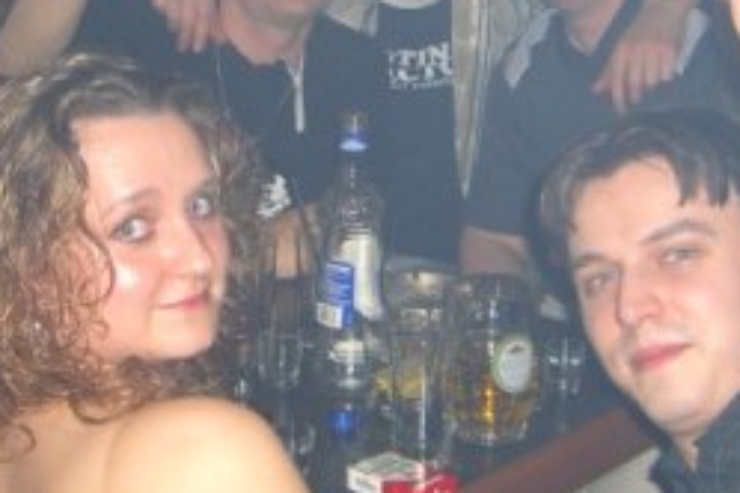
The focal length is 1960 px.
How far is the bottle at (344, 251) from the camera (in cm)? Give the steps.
Edge pixels: (349, 113), (348, 393)
Physical span ≈ 30.4 cm
Span in pixels = sqrt((349 - 348)^2 + (393 - 113)^2) = 280 px
Depth = focal length * physical span / span in pixels = 1960 * 30.4 / 280 = 212.8 cm
